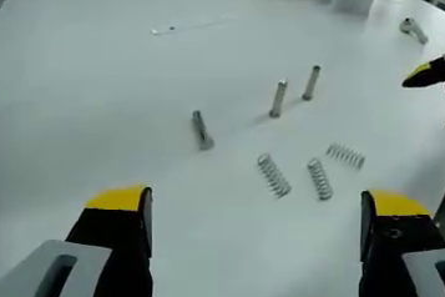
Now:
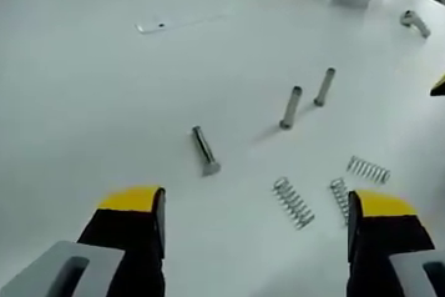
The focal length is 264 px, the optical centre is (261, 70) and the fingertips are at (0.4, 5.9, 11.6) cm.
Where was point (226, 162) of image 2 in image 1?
[219, 140]
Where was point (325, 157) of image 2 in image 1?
[307, 142]
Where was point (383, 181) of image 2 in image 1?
[359, 166]
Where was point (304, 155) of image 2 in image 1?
[289, 139]
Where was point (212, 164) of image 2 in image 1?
[207, 140]
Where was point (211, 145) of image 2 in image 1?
[206, 126]
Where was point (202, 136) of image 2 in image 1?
[200, 119]
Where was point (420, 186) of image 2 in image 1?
[399, 172]
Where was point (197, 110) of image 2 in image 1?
[198, 99]
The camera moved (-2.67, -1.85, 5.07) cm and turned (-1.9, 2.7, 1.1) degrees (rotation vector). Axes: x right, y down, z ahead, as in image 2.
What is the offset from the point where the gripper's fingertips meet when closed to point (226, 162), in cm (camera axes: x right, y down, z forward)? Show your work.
Match in image 1: (219, 140)
Lens distortion: small
With the camera's turn undone = (219, 140) rotated by (1.9, -2.7, -1.1) degrees = (208, 132)
Parallax in y = 132 - 162 = -30 px
Pixels from centre = 132 - 70 = 62 px
Depth = (focal length * move down - pixels from centre * move ahead) / parallax = (264 * (-1.85) - 62 * 5.07) / (-30) = (-488.4 - 314.34) / (-30) = -802.74 / (-30) = 26.8 cm
Right of the camera ≈ -3.8 cm
Down from the camera ≈ 9.7 cm
From the fingertips = (right, down, depth) - fingertips = (-3.8, 9.7, 26.8) - (0.4, 5.9, 11.6) = (-4.2, 3.8, 15.2) cm
Would the fingertips close on that exact spot? no
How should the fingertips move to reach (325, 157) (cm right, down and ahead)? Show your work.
Match in image 1: (307, 142)
Lens distortion: small
With the camera's turn undone = (307, 142) rotated by (1.9, -2.7, -1.1) degrees = (295, 131)
Parallax in x = 295 - 325 = -30 px
Pixels from centre = 295 - 261 = 34 px
Depth = (focal length * move right - pixels from centre * move ahead) / parallax = (264 * (-2.67) - 34 * 5.07) / (-30) = (-704.88 - 172.38) / (-30) = -877.26 / (-30) = 29.2 cm
Right of the camera ≈ 7.6 cm
Down from the camera ≈ 10.2 cm
From the fingertips = (right, down, depth) - fingertips = (7.6, 10.2, 29.2) - (0.4, 5.9, 11.6) = (7.2, 4.3, 17.6) cm
Would the fingertips close on that exact spot? no
